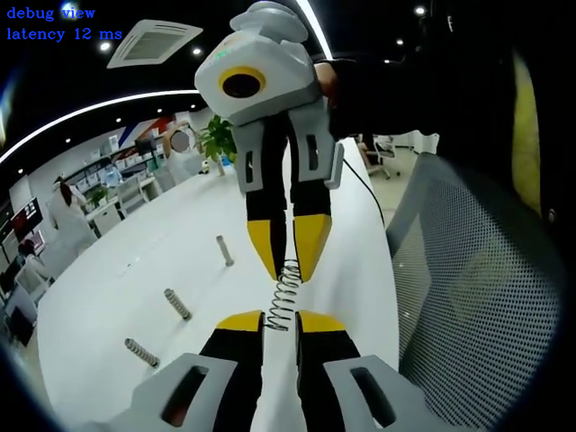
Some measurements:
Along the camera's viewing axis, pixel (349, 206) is 0.435 meters out.
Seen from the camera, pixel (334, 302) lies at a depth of 0.221 meters.
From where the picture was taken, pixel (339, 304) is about 0.217 meters away.
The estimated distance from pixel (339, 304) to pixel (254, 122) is 0.220 meters.
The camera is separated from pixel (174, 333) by 0.205 meters.
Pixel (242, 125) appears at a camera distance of 0.142 meters.
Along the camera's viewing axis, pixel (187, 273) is 0.324 meters out.
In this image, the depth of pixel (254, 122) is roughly 0.138 meters.
